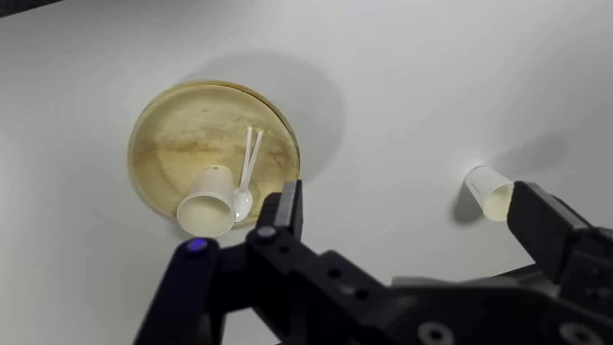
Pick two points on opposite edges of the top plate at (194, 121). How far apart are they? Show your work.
Real size ≈ 24.3 cm
Edges: (129, 142), (299, 162)
Size in the image = √((299 − 129)² + (162 − 142)²) = 171 px
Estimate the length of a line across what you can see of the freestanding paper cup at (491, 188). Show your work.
Real size ≈ 6.6 cm
Edges: (480, 206), (500, 174)
Size in the image = √((500 − 480)² + (206 − 174)²) = 38 px
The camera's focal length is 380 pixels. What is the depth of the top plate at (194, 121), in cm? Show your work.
Distance = focal length × real size / size in the image = 380 × 24.3 / 171 = 54.0 cm
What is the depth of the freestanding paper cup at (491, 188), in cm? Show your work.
Distance = focal length × real size / size in the image = 380 × 6.6 / 38 = 66.0 cm
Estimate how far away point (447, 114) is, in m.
0.658
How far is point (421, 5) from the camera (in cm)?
57.2
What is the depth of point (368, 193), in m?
0.703
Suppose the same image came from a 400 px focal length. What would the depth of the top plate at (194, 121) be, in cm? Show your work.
Distance = focal length × real size / size in the image = 400 × 24.3 / 171 = 56.8 cm
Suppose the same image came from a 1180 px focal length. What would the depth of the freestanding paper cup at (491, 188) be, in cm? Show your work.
Distance = focal length × real size / size in the image = 1180 × 6.6 / 38 = 204.9 cm
